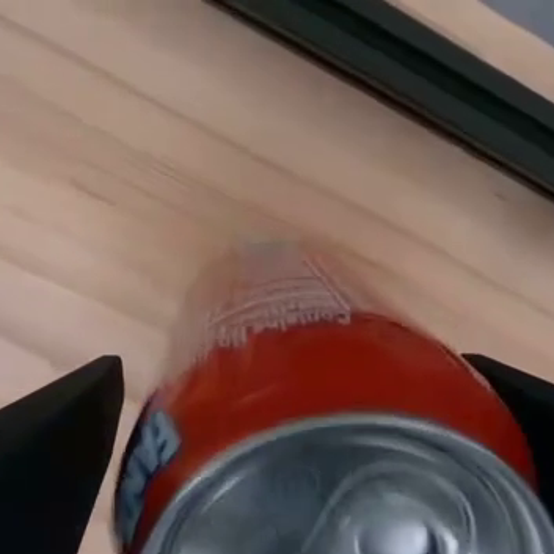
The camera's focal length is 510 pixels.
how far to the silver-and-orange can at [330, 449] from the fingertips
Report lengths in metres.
0.049 m.

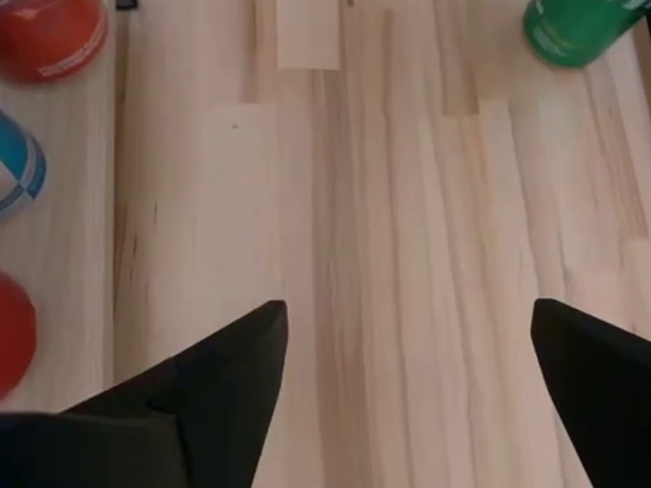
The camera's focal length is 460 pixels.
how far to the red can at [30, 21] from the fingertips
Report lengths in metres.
0.203 m.

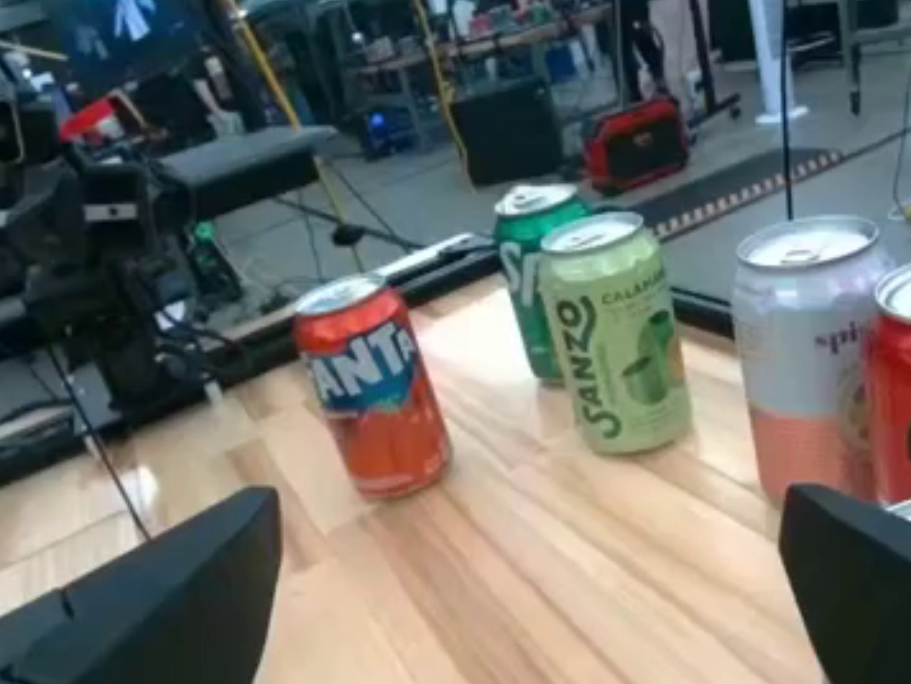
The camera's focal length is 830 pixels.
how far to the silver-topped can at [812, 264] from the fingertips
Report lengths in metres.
0.248 m.

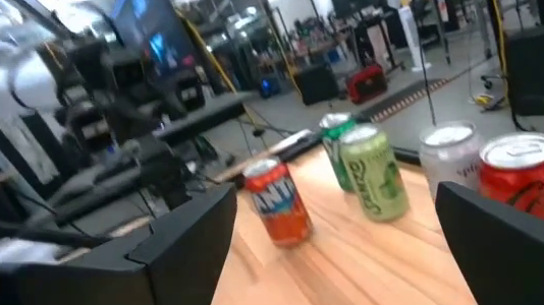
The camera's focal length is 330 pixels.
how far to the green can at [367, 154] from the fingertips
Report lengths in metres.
0.307 m.

